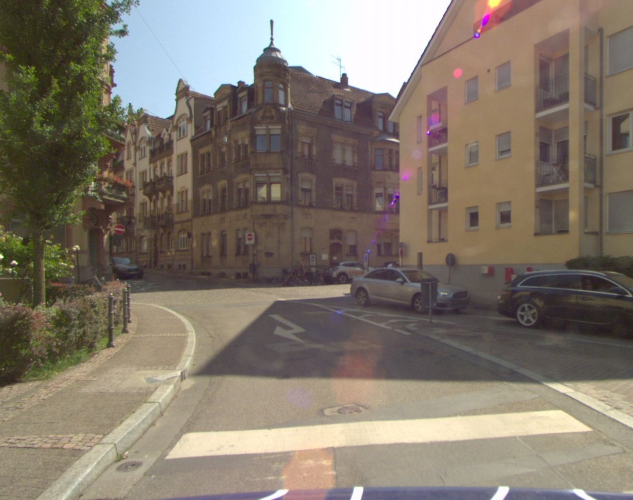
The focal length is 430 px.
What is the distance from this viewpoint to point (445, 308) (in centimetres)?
1257

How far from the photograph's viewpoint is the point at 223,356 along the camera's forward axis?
321 inches

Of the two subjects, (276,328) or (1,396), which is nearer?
(1,396)

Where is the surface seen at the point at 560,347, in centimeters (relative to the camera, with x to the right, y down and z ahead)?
(457, 182, 750)

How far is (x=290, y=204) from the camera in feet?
98.3

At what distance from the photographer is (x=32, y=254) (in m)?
10.2

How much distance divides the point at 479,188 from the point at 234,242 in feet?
67.4

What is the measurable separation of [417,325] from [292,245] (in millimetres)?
20275

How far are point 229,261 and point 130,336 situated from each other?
24717mm

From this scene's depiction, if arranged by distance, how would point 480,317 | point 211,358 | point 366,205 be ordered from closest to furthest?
point 211,358 < point 480,317 < point 366,205

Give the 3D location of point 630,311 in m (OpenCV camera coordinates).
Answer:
(6.29, 1.22, 7.92)

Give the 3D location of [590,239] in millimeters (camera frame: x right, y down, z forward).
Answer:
(9657, -395, 14169)

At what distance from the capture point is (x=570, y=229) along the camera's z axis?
14069 mm

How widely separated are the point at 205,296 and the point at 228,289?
3577mm

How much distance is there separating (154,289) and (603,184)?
22.8 metres

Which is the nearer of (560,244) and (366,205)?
(560,244)

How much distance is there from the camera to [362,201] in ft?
112

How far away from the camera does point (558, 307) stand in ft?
30.1

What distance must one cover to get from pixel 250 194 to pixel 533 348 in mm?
26540

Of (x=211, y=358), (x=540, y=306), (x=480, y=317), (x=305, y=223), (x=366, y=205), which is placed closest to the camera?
(x=211, y=358)

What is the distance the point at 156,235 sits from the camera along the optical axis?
45.8 metres

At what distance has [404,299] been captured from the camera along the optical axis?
13.5 meters

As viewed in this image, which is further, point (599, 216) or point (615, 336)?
point (599, 216)
